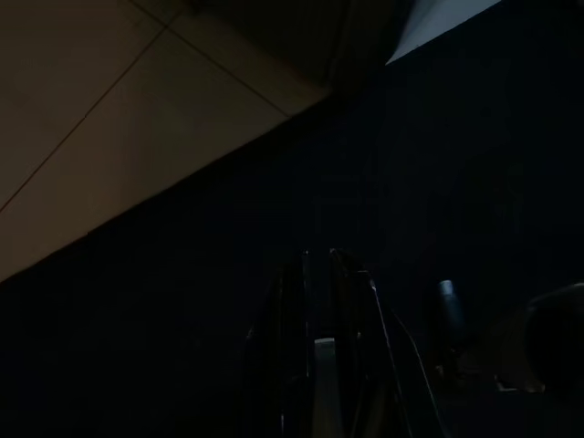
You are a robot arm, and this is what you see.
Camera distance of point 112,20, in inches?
32.2
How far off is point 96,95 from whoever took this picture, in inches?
31.1
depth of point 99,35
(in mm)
812
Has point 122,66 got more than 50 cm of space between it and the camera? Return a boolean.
True
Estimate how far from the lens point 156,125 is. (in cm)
78.0
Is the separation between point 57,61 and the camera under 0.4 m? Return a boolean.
False
